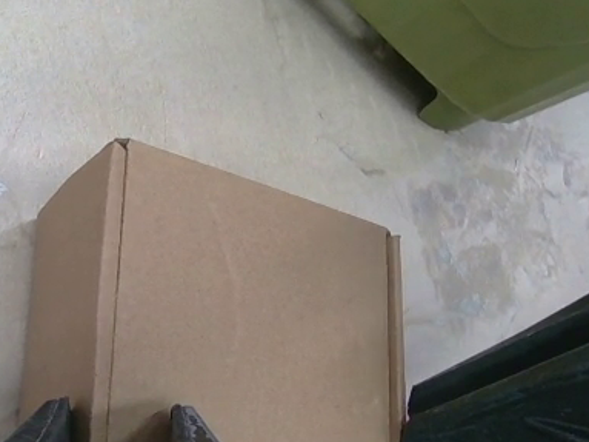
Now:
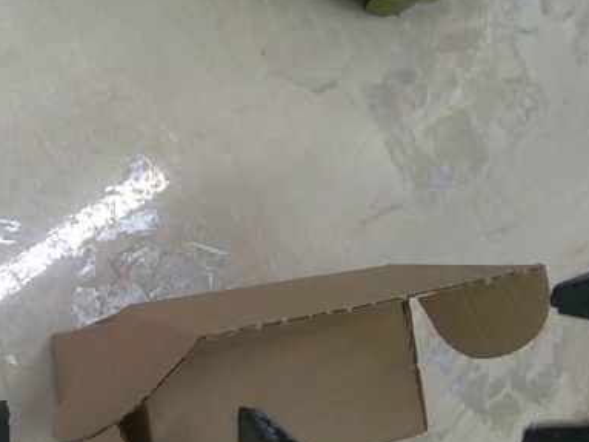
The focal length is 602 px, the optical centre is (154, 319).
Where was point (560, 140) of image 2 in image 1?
hidden
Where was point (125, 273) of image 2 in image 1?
hidden
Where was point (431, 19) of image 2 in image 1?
[475, 148]
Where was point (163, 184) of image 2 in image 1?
hidden
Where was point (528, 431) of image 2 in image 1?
moved
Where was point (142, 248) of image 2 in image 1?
hidden
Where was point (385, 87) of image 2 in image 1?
[428, 194]
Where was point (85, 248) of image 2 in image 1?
hidden
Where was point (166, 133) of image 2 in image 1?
[205, 152]
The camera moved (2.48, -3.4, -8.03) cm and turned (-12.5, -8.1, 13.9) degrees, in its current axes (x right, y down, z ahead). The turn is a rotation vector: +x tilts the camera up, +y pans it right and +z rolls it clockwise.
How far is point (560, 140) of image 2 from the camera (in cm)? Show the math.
Match in image 1: hidden, so can't triangulate
Depth by eye ≈ 40.3 cm
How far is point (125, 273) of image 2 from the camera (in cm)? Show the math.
Match in image 1: hidden, so can't triangulate
Depth by eye ≈ 29.2 cm
